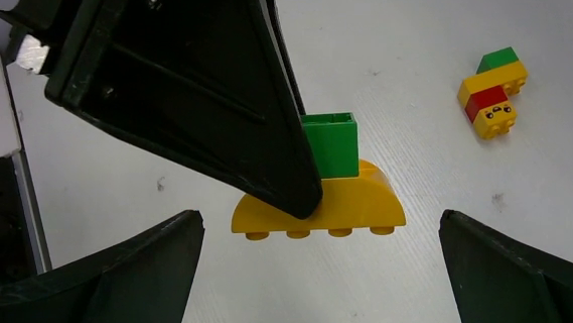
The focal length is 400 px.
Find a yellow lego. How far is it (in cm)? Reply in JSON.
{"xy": [493, 121], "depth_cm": 38.4}
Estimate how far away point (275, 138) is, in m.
0.126
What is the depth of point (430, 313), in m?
0.356
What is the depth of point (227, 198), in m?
0.423
